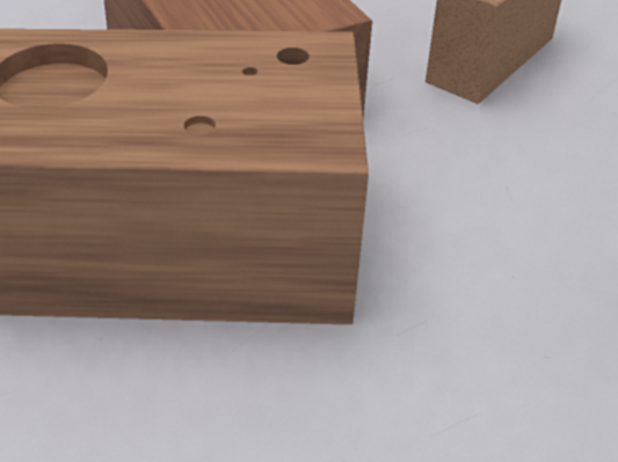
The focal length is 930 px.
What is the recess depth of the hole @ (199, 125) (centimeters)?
0.3
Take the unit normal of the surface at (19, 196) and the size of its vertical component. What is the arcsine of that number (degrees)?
0
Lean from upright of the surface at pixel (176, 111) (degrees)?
90
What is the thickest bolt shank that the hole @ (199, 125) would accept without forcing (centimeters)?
1.0
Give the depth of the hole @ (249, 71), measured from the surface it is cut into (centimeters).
0.3
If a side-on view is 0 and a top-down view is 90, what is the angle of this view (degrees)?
43
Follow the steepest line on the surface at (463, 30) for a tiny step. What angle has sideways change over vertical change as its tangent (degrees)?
0
